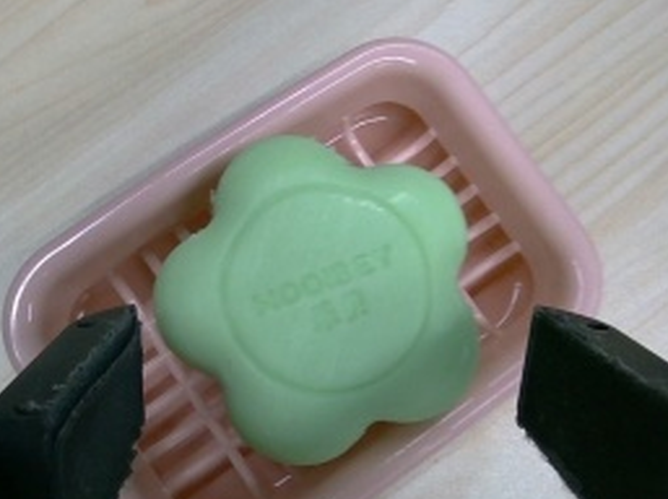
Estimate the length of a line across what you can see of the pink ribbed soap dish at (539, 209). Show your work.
True size ~ 8.8 cm
Edges: (184, 149), (415, 470)
Size in pixels = sqrt((415 - 184)**2 + (470 - 149)**2) = 395 px
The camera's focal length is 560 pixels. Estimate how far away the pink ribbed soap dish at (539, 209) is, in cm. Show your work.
Depth = focal length * true size / size in pixels = 560 * 8.8 / 395 = 12.5 cm
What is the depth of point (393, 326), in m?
0.103
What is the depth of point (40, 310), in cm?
12.5
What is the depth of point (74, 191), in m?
0.159
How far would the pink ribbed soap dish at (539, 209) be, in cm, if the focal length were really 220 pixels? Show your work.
Depth = focal length * true size / size in pixels = 220 * 8.8 / 395 = 4.9 cm
